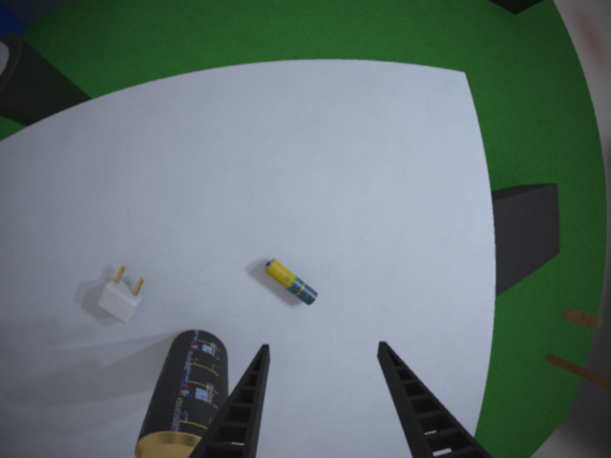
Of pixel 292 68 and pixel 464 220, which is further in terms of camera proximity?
pixel 464 220

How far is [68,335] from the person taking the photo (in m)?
0.18

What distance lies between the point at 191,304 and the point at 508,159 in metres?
1.79

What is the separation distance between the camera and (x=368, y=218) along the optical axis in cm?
25.4

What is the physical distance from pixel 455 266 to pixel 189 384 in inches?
11.53

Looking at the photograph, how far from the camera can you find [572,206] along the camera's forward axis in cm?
165.1

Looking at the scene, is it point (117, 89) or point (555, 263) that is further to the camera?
point (555, 263)

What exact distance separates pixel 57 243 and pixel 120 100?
14.1 cm

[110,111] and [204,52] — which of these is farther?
[204,52]

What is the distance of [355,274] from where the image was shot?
0.25 m

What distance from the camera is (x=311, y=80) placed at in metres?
0.23

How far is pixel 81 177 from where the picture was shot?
7.19 inches

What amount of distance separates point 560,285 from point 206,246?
2.79m

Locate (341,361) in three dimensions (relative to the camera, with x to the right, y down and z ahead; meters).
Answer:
(0.036, 0.135, 0.258)

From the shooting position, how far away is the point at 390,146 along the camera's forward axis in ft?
0.84

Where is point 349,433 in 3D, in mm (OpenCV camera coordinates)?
(54, 251, 271)

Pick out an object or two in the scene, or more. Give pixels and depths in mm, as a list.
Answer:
- can (185, 396): 124 mm
- plug (120, 298): 177 mm
- battery (290, 281): 223 mm

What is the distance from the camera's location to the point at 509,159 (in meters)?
1.32
